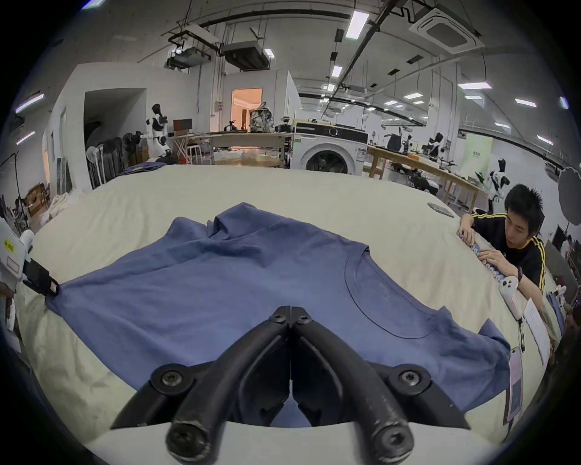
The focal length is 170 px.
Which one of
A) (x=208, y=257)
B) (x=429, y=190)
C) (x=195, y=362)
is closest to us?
(x=195, y=362)

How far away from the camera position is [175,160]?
9.679 feet

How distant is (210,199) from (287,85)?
673.5 cm

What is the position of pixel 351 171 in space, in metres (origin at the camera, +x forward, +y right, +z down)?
(1.326, 0.511, -0.511)

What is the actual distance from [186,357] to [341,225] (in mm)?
385

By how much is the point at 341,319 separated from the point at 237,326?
13.1 cm

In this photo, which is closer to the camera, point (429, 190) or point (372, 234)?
point (372, 234)

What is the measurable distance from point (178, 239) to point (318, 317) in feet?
0.959

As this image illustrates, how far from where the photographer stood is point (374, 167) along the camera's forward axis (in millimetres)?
1347

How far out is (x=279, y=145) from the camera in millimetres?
1462

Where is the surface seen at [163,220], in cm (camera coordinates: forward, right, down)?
(35.1, -31.5, -2.9)

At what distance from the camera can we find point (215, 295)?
0.703ft

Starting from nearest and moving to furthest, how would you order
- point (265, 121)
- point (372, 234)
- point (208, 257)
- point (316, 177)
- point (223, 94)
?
1. point (208, 257)
2. point (372, 234)
3. point (316, 177)
4. point (265, 121)
5. point (223, 94)

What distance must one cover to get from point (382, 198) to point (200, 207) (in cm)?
63.0

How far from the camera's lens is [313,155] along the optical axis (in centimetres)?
128.9

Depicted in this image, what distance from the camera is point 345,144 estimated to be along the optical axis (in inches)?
47.14

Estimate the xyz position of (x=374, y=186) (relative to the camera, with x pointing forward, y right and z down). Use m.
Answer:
(0.728, 0.392, -0.214)

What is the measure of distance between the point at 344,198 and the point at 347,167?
920 millimetres

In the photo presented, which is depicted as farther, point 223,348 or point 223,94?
point 223,94

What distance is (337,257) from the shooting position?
11.80 inches

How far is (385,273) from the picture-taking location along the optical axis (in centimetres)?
26.9

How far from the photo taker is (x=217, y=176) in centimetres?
67.7

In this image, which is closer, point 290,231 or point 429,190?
point 290,231
